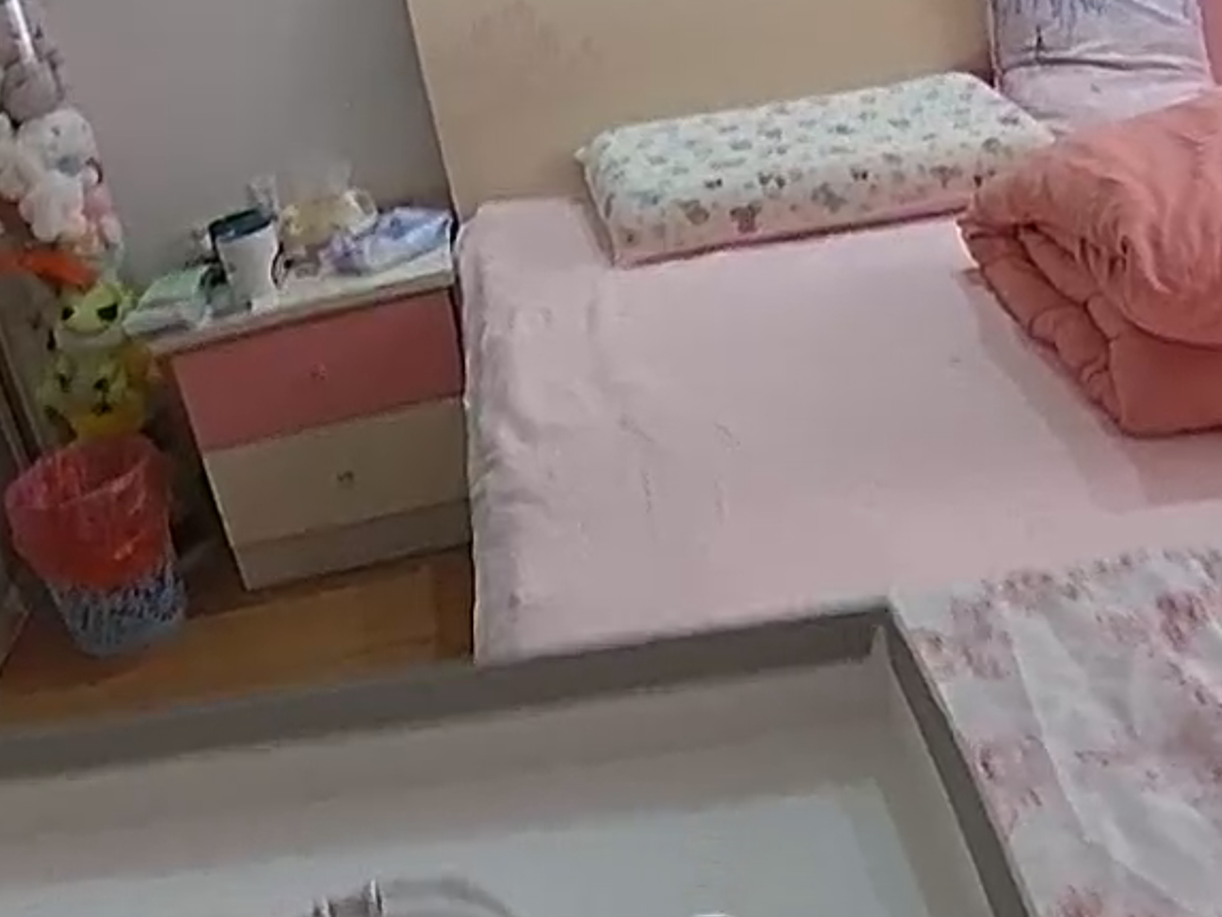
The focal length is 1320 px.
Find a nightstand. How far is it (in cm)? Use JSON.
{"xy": [327, 397], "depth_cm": 195.1}
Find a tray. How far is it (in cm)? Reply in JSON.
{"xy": [777, 781], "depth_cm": 30.6}
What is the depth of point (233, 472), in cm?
202.1
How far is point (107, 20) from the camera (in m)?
2.00
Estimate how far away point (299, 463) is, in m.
2.01
